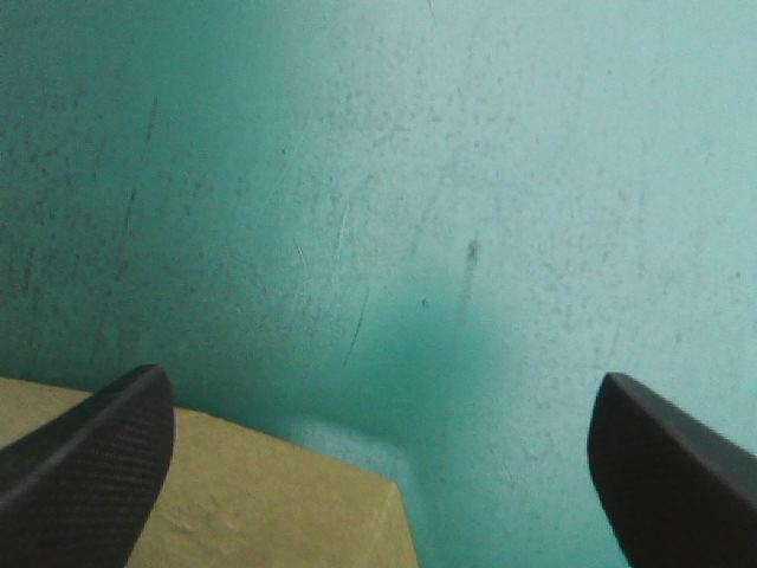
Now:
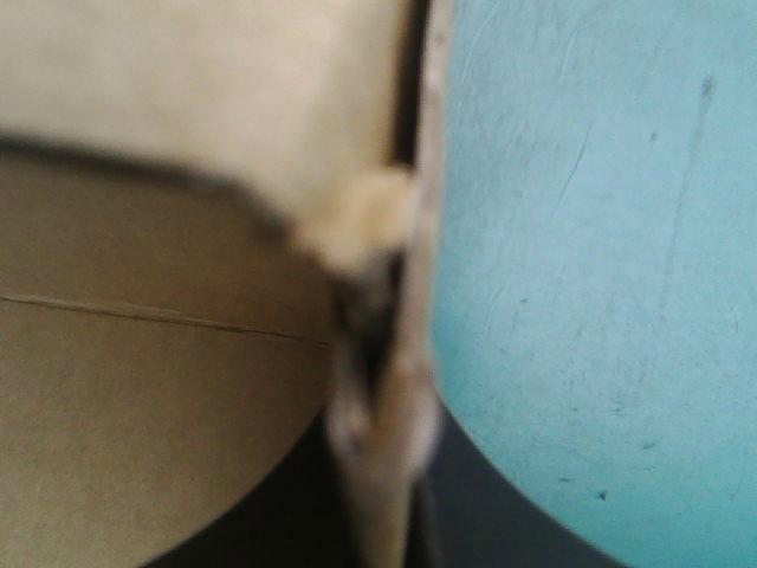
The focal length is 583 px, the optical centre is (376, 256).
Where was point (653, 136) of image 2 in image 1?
[424, 306]
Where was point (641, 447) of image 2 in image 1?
out of view
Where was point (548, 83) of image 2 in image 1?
[326, 261]
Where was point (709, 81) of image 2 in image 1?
[472, 249]
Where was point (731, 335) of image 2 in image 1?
[507, 494]
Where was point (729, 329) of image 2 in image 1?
[504, 488]
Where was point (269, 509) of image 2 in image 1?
on the gripper
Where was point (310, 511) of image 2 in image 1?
on the gripper
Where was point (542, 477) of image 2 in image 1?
out of view
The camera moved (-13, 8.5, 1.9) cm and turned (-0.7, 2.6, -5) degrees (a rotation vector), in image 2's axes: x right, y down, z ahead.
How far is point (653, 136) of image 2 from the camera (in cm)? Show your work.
Same point in image 1: (424, 306)
Lens distortion: small
Without the rotation = (424, 306) rotated by (0.7, -2.6, 5) degrees = (393, 302)
Shift in x = 393 - 653 = -260 px
Pixels from centre = 393 - 376 = 17 px
Depth = (focal length * move right - pixels from centre * move ahead) / shift = (583 * (-13) - 17 * 1.9) / (-260) = (-7579 - 32.3) / (-260) = -7611.3 / (-260) = 29.3 cm
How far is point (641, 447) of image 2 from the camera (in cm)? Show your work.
Same point in image 1: out of view, so can't triangulate
Depth by eye ~ 28.5 cm
